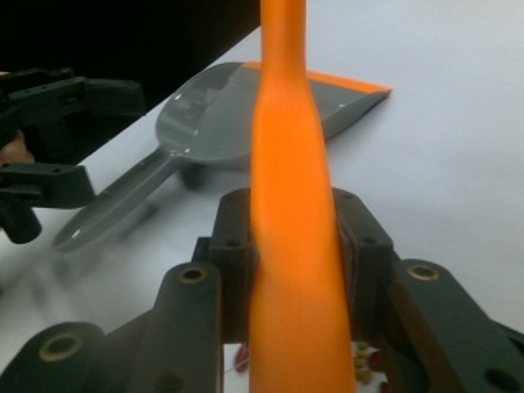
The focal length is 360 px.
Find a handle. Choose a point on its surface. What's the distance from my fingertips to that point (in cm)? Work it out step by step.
Where the fingertips would meet: at (282, 216), depth ≈ 11.2 cm
Handle: at (131, 189), depth ≈ 25.5 cm
Ahead = object depth - fingertip depth = 25.5 - 11.2 = 14.3 cm
Right of the fingertips ≈ -9.7 cm
Down from the fingertips ≈ -1.1 cm
Distance = √(ahead² + right² + down²) = √(14.3² + (-9.7)² + (-1.1)²) = 17.3 cm
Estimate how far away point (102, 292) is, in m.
0.252
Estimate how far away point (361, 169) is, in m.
0.232
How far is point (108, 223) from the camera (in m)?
0.251
